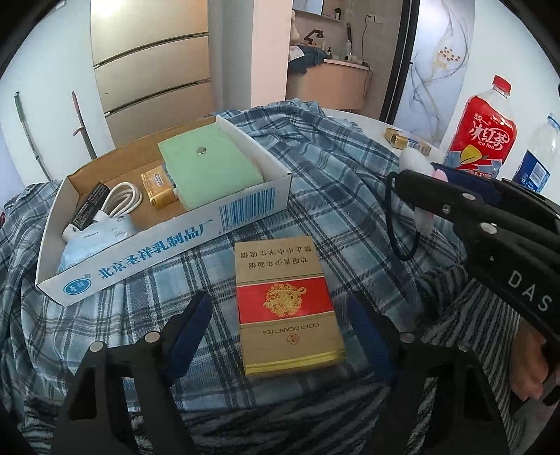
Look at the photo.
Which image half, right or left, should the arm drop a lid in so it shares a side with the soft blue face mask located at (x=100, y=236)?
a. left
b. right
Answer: a. left
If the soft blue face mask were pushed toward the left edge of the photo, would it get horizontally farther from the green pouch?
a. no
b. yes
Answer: b. yes
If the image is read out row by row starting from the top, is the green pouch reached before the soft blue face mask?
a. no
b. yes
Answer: b. yes
